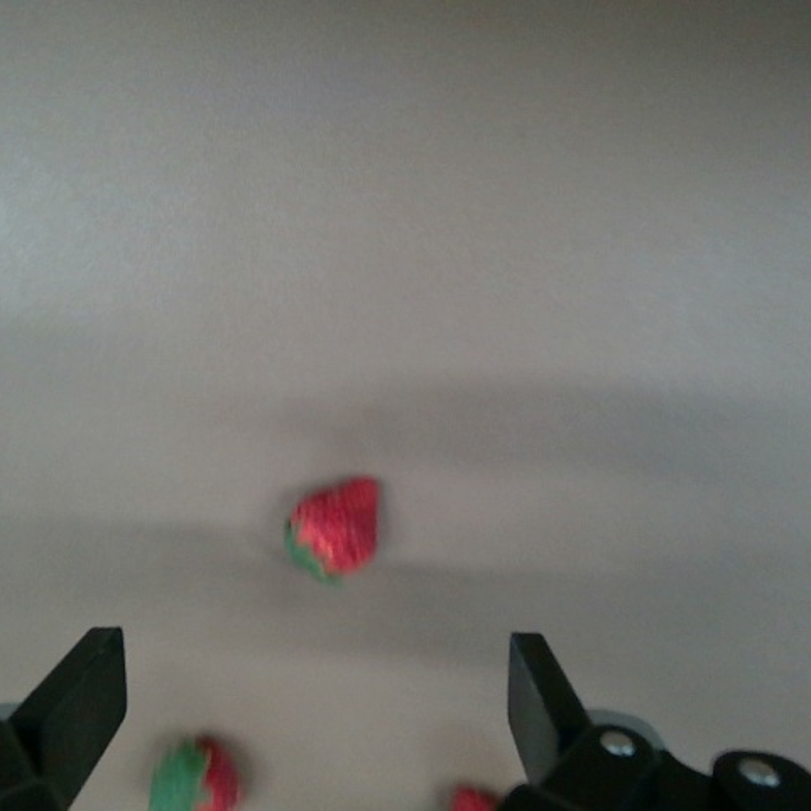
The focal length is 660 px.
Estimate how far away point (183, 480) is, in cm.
23.7
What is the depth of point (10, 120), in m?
0.219
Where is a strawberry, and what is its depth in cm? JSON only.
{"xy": [333, 522], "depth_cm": 21.6}
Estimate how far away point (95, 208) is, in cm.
22.3
